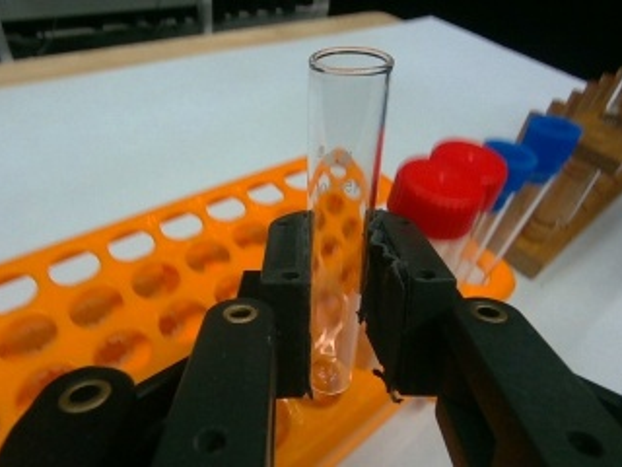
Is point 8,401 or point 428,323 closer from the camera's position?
point 428,323

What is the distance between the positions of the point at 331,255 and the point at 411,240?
0.052ft

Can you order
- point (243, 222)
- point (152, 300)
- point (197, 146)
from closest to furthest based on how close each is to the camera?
point (152, 300)
point (243, 222)
point (197, 146)

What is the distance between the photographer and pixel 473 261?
0.508 feet

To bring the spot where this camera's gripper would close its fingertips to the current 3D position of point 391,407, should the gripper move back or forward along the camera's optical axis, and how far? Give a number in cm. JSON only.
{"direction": "forward", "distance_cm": 3.5}

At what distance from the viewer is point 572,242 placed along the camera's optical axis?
0.291 m

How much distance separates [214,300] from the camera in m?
0.156

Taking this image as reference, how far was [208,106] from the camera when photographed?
0.357 m

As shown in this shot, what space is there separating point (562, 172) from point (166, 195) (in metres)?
0.231

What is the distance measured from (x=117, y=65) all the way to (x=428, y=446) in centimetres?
44.2

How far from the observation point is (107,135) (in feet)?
0.999

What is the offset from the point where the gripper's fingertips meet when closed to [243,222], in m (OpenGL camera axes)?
(-0.037, 0.012, -0.075)

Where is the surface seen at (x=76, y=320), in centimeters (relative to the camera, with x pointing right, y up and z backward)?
(-8.2, -3.0, -14.4)

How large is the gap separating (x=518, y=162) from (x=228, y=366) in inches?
4.19

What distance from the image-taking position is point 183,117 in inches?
13.29

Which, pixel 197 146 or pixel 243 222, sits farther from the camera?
pixel 197 146

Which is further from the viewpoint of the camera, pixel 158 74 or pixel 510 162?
pixel 158 74

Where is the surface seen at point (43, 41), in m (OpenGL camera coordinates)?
(-1.134, 0.813, -1.736)

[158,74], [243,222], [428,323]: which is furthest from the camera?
[158,74]

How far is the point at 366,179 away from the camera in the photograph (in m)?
0.074

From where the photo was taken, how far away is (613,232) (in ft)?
1.002

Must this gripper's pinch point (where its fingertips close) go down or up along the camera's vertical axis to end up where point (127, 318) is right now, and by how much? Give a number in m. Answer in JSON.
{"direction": "down", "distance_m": 0.023}

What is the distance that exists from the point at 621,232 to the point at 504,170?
0.853 ft

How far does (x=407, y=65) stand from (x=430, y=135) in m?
0.157

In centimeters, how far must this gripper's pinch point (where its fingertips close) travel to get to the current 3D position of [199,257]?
8.1

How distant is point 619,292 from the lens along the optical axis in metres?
0.260

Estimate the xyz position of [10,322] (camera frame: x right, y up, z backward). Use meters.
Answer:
(-0.102, -0.030, -0.138)
